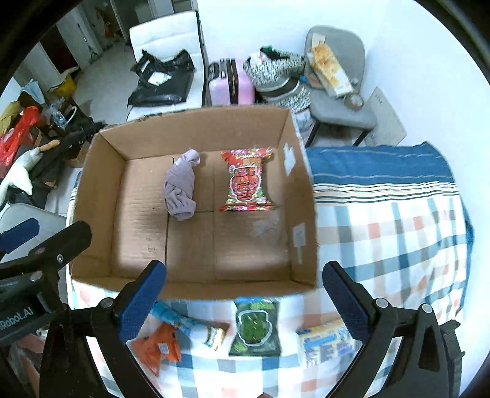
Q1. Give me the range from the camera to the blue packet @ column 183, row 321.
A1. 235 millimeters

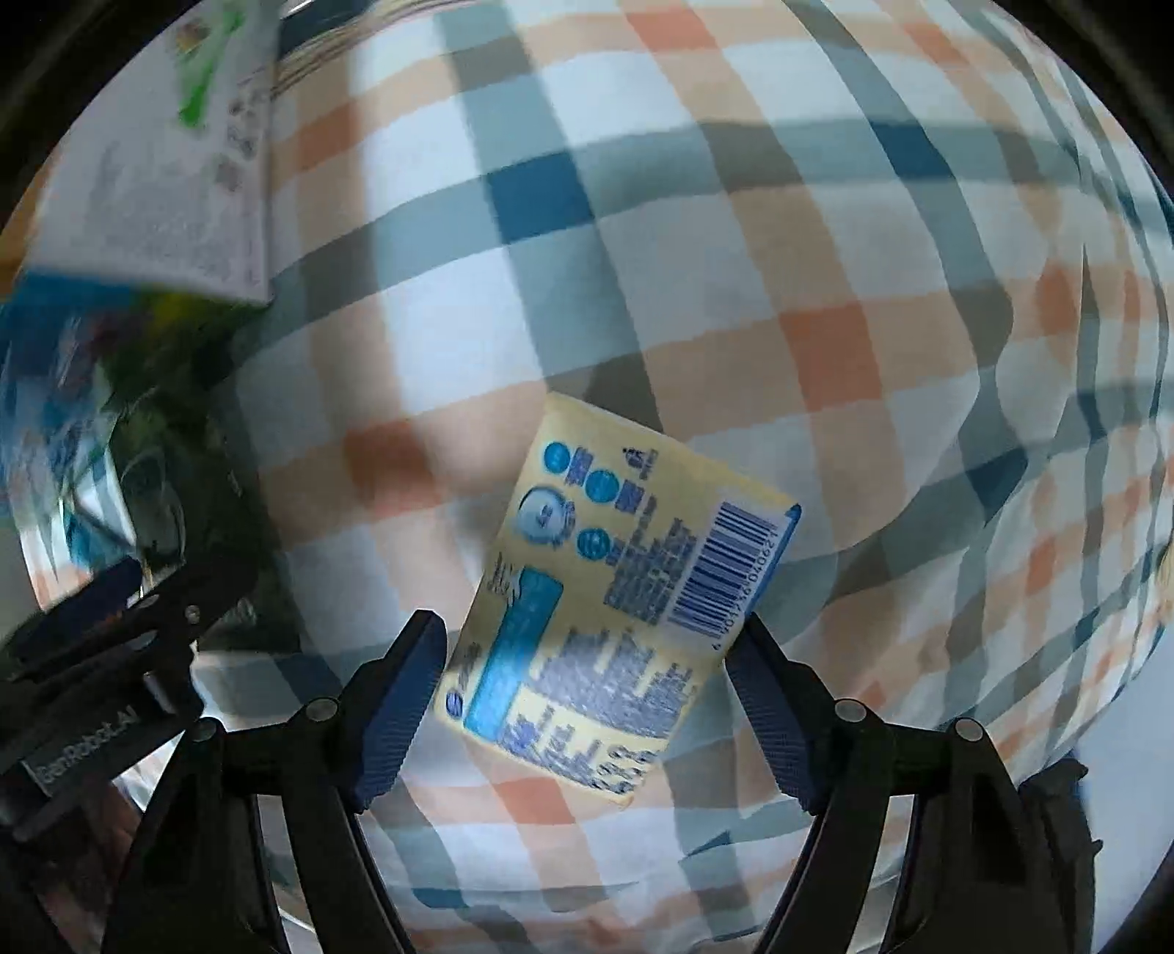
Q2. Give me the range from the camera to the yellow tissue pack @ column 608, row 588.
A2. 99 millimeters

